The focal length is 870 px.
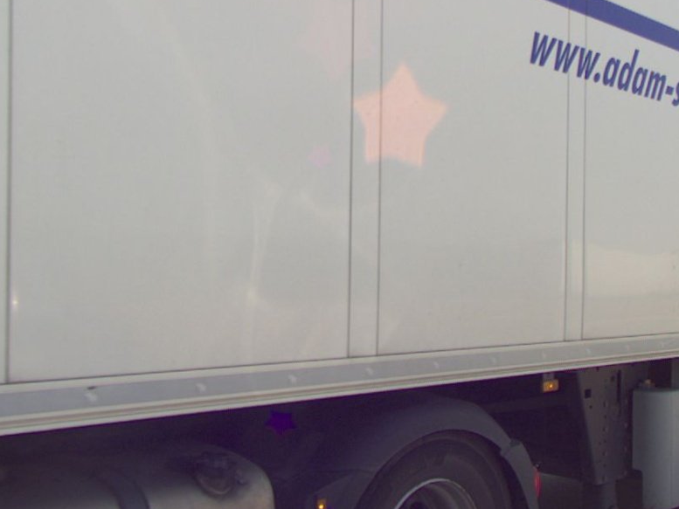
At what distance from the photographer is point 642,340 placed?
154 inches

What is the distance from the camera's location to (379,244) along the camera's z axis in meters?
2.80

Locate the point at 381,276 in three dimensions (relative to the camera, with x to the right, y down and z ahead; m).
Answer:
(0.13, 0.07, 2.77)

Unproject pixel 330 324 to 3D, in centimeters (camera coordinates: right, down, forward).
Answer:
(-3, 20, 263)

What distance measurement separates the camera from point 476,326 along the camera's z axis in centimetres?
313

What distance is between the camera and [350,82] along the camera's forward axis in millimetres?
2701

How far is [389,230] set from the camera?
9.28ft

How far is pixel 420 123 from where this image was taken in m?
2.94

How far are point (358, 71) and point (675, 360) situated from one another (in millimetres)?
2851

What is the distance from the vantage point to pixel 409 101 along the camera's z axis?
2890 millimetres

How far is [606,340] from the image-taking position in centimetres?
357

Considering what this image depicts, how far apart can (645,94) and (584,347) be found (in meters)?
1.20

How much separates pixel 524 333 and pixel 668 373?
2.02m

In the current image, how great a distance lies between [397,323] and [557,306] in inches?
36.0

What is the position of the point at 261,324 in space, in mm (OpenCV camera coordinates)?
(-223, 191, 2437)

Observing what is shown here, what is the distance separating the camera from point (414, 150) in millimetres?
2910
